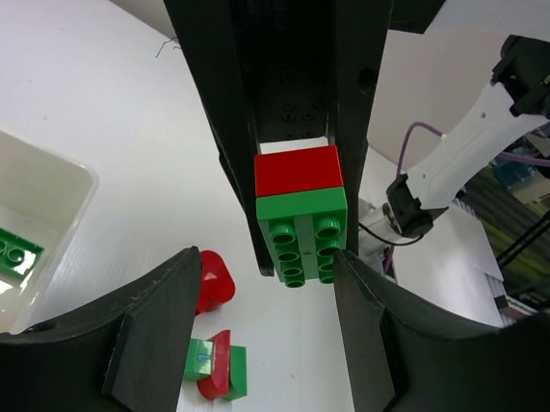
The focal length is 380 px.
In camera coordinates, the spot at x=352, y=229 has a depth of 16.3 cm.
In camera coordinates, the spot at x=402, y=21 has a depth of 22.7 cm.
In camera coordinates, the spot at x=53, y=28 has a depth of 50.7 cm.
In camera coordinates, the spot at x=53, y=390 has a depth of 5.7 cm.
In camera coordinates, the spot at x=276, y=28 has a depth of 15.5 cm.
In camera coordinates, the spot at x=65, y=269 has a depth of 35.8 cm.
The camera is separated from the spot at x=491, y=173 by 420.9 cm.
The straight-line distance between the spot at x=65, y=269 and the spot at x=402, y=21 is 35.0 cm.
